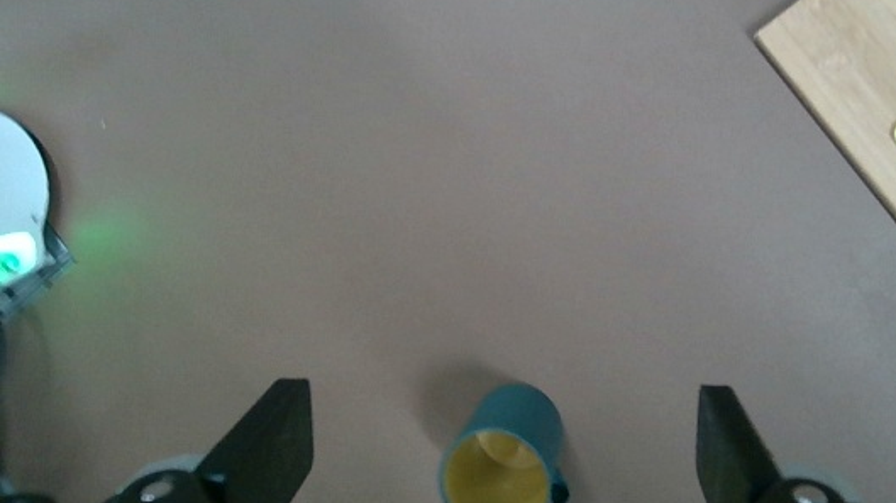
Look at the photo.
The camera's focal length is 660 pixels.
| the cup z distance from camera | 51.9 cm |
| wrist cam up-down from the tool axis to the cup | 21.7 cm down |
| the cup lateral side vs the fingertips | left |
